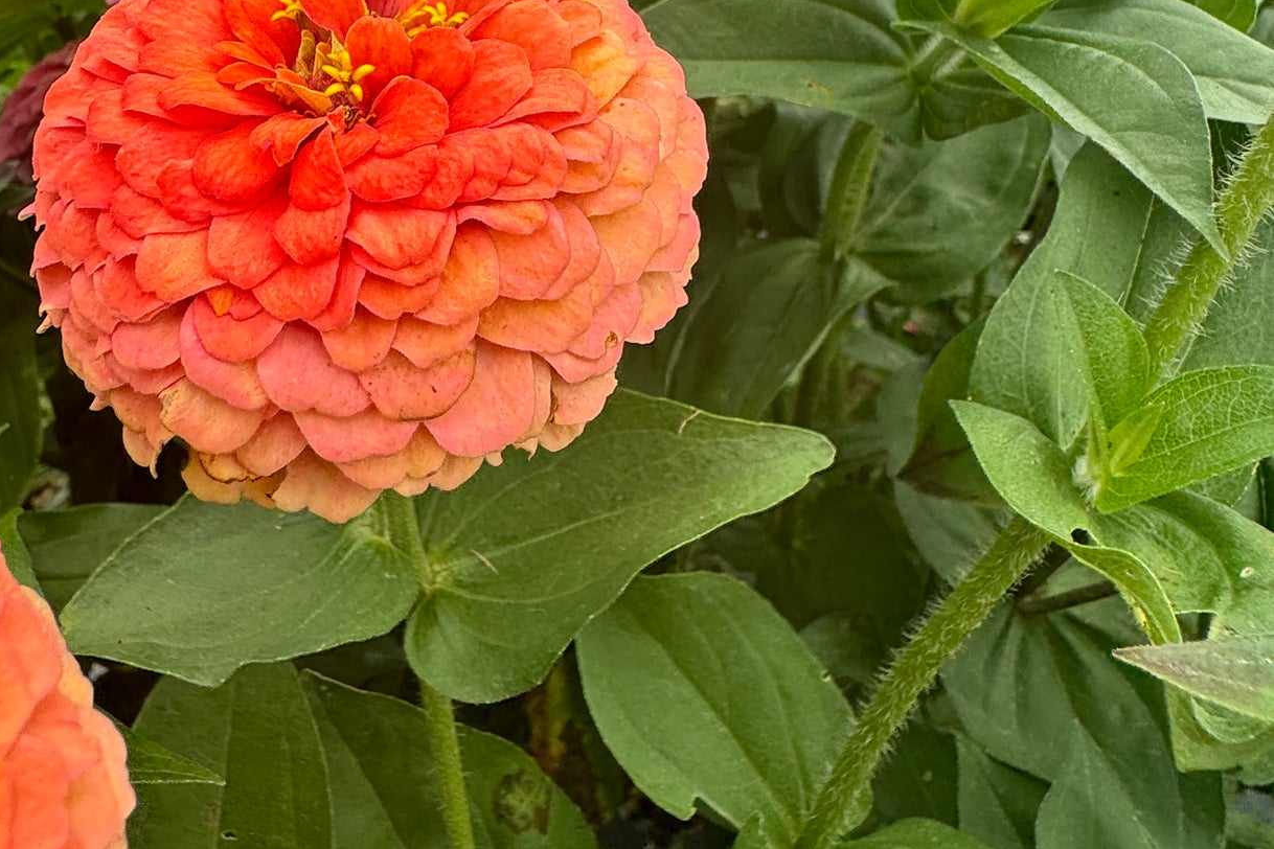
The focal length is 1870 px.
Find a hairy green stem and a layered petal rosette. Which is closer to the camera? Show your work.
Hairy green stem: at (914, 687), depth ~ 32.1 cm
Layered petal rosette: at (362, 196), depth ~ 27.3 cm
Depths: 27.3 < 32.1
Closer to the camera: layered petal rosette
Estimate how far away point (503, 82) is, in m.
0.28
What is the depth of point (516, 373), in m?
0.28
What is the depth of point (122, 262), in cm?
27.7
